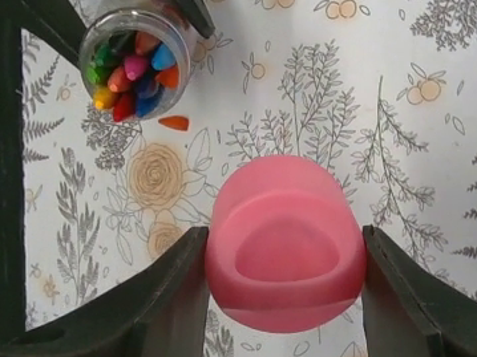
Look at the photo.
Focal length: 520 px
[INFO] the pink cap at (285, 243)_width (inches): 1.5
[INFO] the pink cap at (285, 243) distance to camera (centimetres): 12.6
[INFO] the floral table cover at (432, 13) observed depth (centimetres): 25.3
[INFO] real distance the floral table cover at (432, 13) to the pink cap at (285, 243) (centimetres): 17.3
